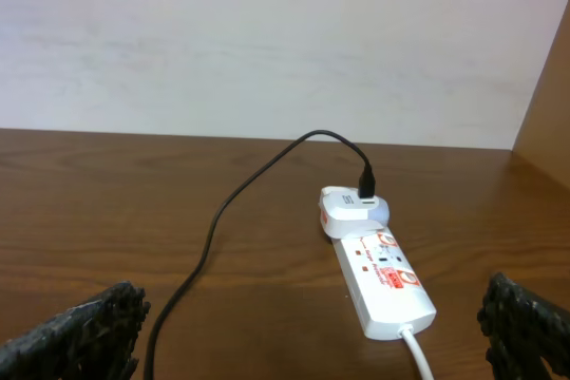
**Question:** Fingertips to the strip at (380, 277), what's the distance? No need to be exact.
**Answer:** 9 inches

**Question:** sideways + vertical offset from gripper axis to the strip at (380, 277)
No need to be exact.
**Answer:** right 3 inches and down 5 inches

